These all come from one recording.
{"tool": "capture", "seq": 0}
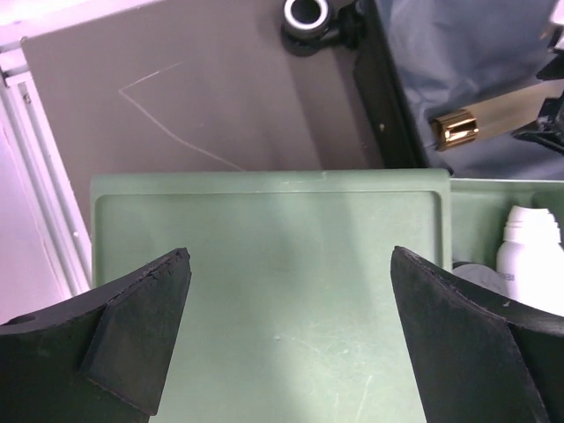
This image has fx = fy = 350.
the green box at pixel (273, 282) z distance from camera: 191 mm.
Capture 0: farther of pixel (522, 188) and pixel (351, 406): Pixel (522, 188).
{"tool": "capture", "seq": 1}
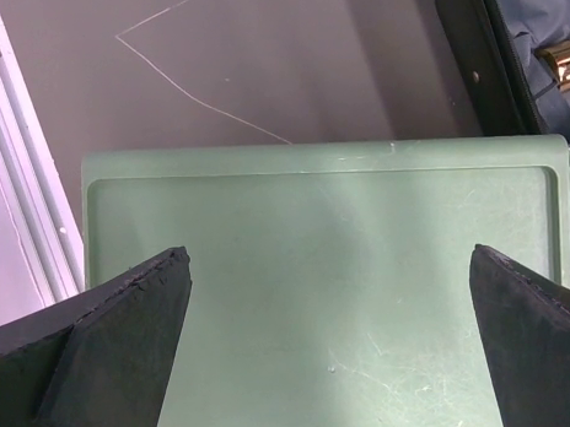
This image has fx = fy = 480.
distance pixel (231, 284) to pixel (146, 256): 36 mm.
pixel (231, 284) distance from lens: 199 mm.
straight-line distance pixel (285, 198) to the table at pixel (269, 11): 275 mm.
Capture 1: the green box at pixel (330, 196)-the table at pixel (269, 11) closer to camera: The green box.
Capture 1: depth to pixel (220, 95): 417 mm.
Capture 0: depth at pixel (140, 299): 100 mm.
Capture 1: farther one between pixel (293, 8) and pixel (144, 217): Pixel (293, 8).
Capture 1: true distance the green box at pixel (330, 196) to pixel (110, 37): 320 mm.
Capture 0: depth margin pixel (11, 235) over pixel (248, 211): 223 mm.
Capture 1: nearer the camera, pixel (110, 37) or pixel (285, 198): Pixel (285, 198).
